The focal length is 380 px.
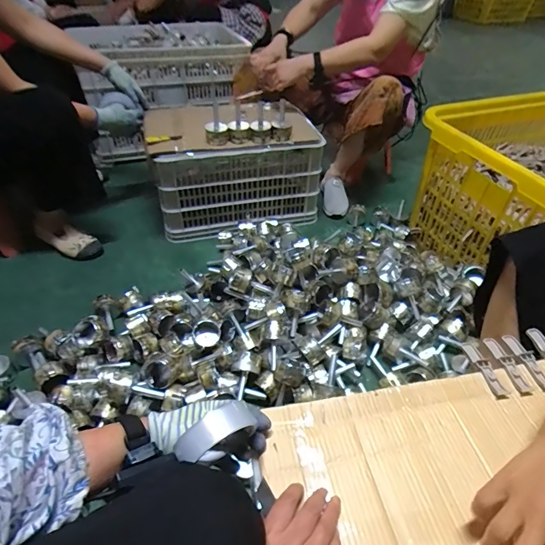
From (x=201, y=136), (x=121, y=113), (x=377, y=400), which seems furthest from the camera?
(x=121, y=113)

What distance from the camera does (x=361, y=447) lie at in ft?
1.54

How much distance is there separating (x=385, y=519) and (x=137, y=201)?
1.29 metres

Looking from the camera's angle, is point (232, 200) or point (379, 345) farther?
point (232, 200)

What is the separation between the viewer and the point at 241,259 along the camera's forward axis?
1012mm

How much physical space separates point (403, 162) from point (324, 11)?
0.65 metres

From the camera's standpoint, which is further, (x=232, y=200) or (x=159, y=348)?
(x=232, y=200)

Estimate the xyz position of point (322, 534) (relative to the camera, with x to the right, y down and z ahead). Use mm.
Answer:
(51, 264, 368)

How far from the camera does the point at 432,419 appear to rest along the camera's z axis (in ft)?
1.63

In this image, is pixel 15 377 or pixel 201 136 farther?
pixel 201 136

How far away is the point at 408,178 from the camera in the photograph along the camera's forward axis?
5.369ft

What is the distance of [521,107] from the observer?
1.16 metres

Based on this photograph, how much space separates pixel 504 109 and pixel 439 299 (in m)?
0.65

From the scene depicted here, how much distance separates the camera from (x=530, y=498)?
1.116 feet

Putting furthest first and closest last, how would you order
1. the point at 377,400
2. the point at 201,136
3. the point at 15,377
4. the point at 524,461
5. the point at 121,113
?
the point at 121,113 → the point at 201,136 → the point at 15,377 → the point at 377,400 → the point at 524,461

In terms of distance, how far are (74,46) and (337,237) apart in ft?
3.12

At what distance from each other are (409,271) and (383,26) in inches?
28.99

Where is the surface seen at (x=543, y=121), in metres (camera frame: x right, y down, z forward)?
(0.911, -0.506, 1.281)

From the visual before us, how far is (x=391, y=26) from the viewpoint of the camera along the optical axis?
1131 mm

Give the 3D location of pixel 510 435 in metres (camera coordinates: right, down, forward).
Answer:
(0.314, 0.215, 0.485)

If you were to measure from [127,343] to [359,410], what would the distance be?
584mm

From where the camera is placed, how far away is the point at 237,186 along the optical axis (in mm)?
1167

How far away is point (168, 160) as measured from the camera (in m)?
1.06
